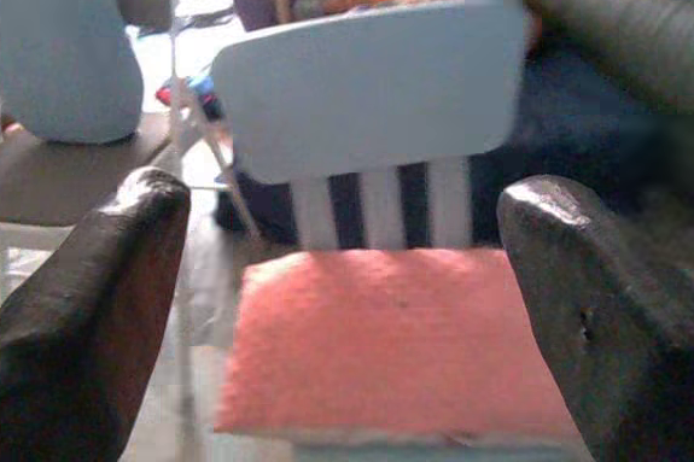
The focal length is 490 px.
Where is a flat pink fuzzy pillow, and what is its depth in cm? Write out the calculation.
Location: (390, 334)
Edges: (397, 436), (401, 252)
Size in pixels = sqrt((401 - 397)**2 + (436 - 252)**2) = 184 px
Physical size ~ 21.1 cm
Depth = focal length * physical size / size in pixels = 490 * 21.1 / 184 = 56.2 cm
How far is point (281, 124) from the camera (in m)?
0.585
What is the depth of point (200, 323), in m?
0.990
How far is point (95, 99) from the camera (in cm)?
83.2
